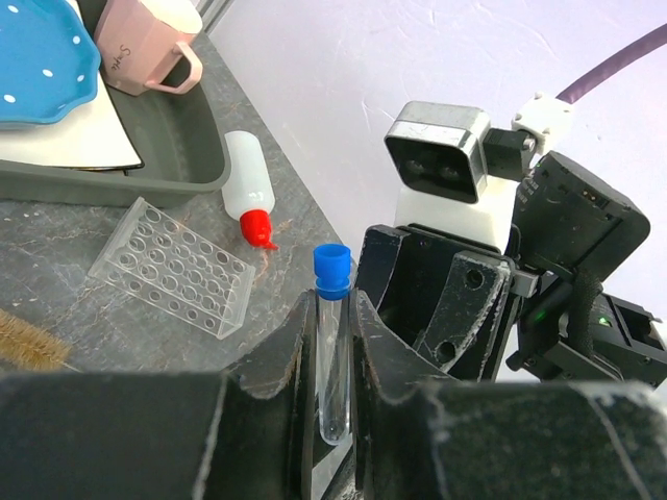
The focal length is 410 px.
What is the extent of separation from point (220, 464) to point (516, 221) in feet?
0.748

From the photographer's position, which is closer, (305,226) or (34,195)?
(34,195)

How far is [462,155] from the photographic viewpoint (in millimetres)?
163

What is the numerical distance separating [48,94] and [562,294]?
1.331 feet

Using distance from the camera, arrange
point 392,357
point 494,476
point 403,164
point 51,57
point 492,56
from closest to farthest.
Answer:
point 494,476
point 392,357
point 403,164
point 51,57
point 492,56

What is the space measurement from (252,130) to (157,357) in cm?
39.5

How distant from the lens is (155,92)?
49.8 cm

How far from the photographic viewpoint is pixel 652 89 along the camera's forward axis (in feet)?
1.494

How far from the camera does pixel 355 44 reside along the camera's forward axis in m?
0.607

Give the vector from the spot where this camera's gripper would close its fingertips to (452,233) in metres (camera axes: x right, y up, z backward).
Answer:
(0.056, 0.027, -0.046)

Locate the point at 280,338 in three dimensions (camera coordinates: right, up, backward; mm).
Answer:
(-14, -21, -101)

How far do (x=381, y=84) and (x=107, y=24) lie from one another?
1.179 ft

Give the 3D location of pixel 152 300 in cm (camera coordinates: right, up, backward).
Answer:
(-16.6, -4.4, -36.2)

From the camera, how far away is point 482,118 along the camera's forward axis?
0.166 metres

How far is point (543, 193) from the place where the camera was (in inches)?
8.74

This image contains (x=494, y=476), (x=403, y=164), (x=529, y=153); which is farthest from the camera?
(x=403, y=164)

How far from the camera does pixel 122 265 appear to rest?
32.7 cm

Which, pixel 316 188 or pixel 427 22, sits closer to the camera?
pixel 427 22

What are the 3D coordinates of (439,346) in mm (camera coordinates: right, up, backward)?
(42, -40, -173)

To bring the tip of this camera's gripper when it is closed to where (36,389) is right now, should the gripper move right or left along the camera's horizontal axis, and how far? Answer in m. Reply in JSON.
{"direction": "left", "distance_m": 0.024}

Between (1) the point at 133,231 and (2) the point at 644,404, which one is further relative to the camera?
(1) the point at 133,231

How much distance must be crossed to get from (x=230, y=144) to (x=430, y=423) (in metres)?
0.495

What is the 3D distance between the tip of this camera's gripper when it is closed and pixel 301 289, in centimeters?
38.0

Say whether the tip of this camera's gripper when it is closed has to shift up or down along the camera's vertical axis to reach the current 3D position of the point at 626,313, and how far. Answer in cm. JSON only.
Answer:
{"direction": "down", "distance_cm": 2.2}

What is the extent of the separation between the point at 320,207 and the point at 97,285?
0.417m

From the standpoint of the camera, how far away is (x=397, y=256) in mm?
192

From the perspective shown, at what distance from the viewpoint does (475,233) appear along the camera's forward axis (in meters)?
0.189
